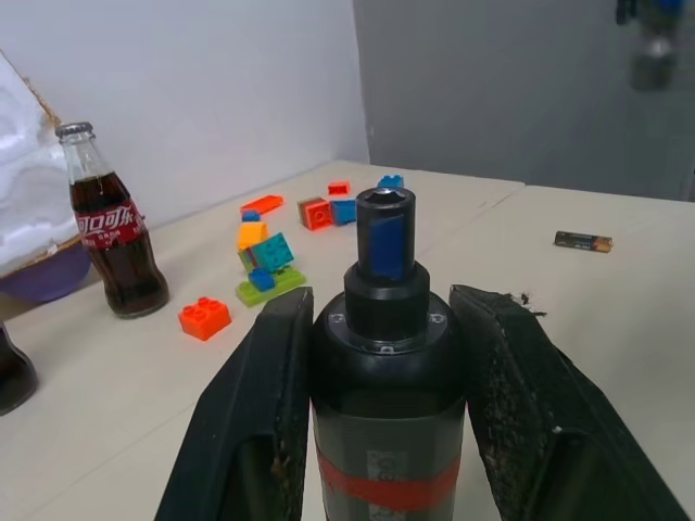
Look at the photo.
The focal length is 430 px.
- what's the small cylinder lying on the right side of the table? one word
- battery
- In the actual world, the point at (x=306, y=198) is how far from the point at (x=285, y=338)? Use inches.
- 25.4 inches or so.
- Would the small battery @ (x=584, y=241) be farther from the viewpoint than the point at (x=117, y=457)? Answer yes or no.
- yes
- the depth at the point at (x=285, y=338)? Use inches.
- About 2.9 inches from the camera.
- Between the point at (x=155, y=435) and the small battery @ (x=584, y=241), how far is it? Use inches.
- About 15.9 inches.
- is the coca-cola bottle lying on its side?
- no, it's standing up
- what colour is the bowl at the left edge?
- purple
